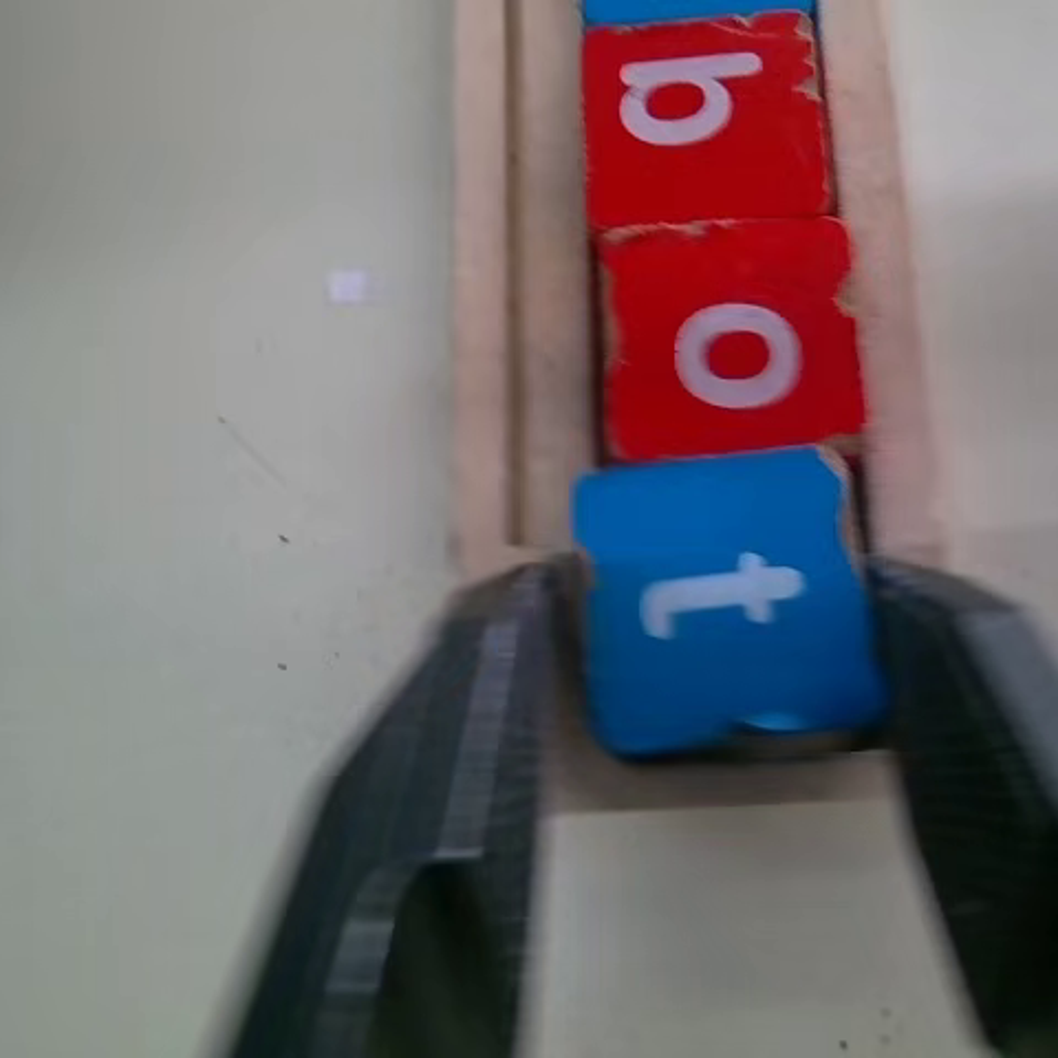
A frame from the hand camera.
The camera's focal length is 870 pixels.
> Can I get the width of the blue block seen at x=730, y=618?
I'd estimate 1.1 inches.
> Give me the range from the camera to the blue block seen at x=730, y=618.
That's 3.6 inches.
